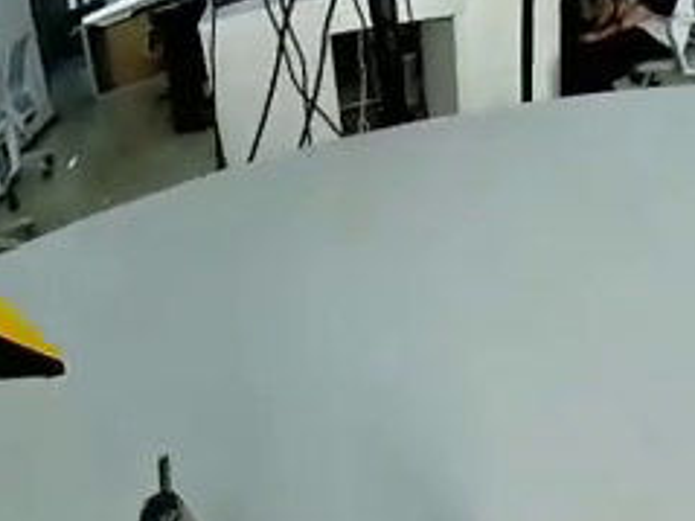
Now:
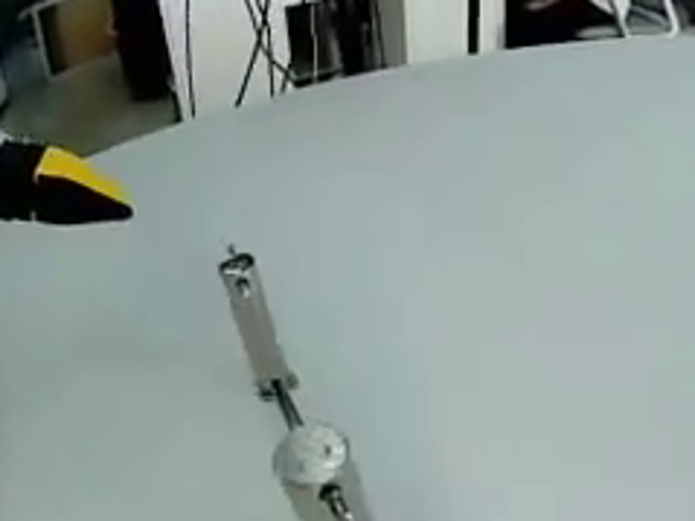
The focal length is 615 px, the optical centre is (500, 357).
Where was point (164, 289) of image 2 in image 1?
[127, 433]
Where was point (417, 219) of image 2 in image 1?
[449, 350]
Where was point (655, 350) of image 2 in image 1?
out of view
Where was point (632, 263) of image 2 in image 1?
out of view
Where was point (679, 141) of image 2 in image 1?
out of view
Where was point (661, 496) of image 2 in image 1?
out of view
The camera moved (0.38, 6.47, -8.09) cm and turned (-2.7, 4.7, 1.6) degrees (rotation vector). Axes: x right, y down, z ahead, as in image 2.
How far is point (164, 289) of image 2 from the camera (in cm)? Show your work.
Same point in image 1: (127, 433)
Lens distortion: too large to triangulate
Estimated depth ~ 30.0 cm
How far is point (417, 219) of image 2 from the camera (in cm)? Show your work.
Same point in image 1: (449, 350)
Lens distortion: small
With the camera's turn undone = (449, 350) rotated by (2.7, -4.7, -1.6) degrees = (397, 323)
Disparity in y = 323 - 219 = 104 px
Pixels from centre = 323 - 357 = -34 px
Depth = (focal length * move down - pixels from centre * move ahead) / disparity = (615 * 6.47 - (-34) * (-8.09)) / 104 = (3979.05 - 275.06) / 104 = 3703.99 / 104 = 35.6 cm
